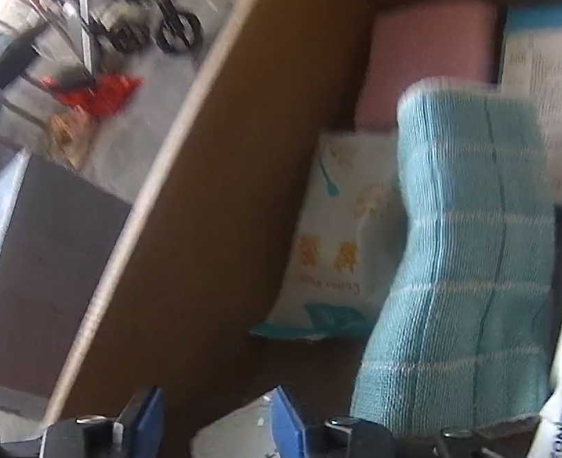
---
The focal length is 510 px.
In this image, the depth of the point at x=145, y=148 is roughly 171 centimeters.
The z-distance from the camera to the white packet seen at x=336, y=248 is 30 centimeters.
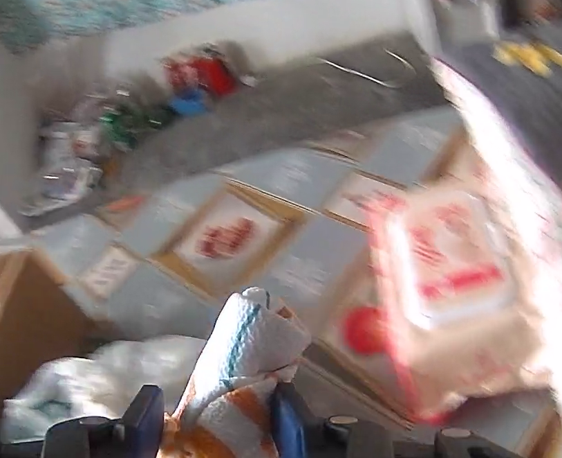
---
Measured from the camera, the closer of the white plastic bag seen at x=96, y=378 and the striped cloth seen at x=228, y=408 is the striped cloth.
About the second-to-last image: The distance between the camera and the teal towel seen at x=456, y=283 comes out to 22 centimeters.
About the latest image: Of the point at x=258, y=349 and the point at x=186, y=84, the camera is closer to the point at x=258, y=349.
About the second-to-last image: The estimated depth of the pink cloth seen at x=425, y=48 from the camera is 34 centimeters.
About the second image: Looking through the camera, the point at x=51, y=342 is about 47 centimeters away.
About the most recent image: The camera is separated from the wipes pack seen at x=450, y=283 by 36 centimeters.
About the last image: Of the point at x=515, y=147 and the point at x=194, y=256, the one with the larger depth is the point at x=194, y=256.
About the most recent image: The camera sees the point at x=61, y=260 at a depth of 67 centimeters.
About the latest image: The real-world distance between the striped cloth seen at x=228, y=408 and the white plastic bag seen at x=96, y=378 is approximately 25 centimeters.
